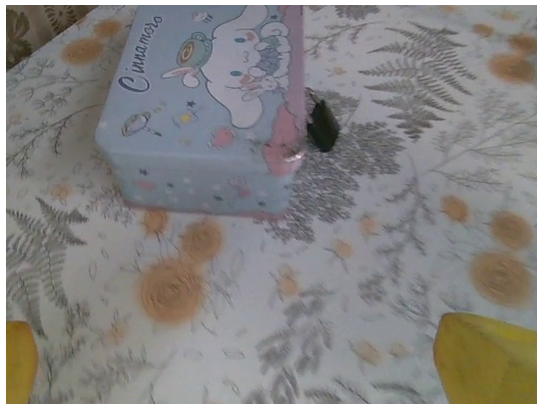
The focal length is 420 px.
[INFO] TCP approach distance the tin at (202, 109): 19.2 cm.
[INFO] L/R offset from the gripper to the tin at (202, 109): 1.8 cm to the left.
